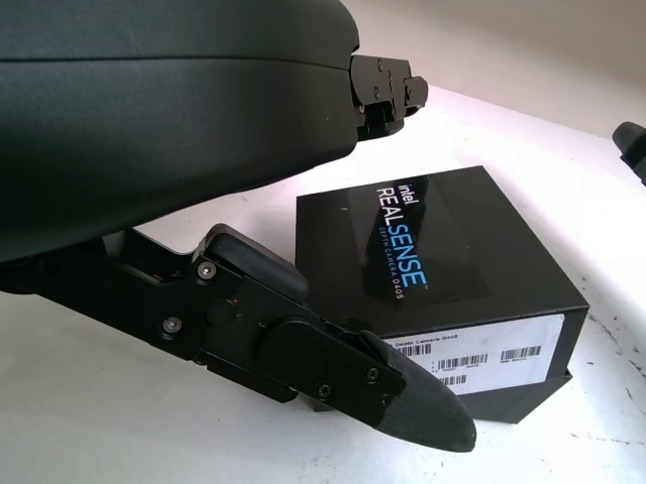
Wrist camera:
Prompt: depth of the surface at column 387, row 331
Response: about 4.9 inches

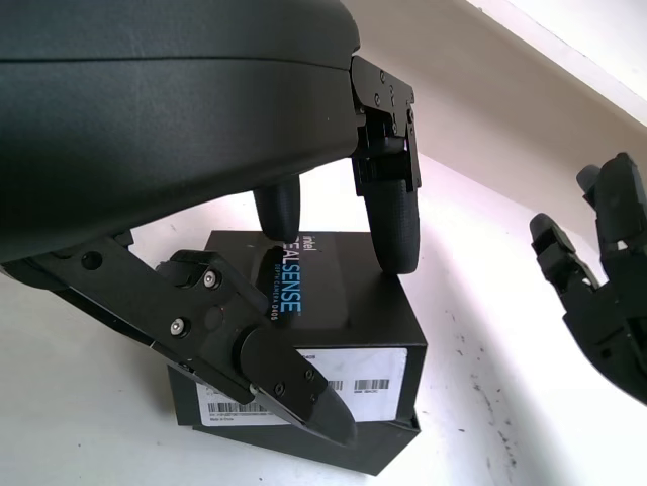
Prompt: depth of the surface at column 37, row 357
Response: about 6.3 inches

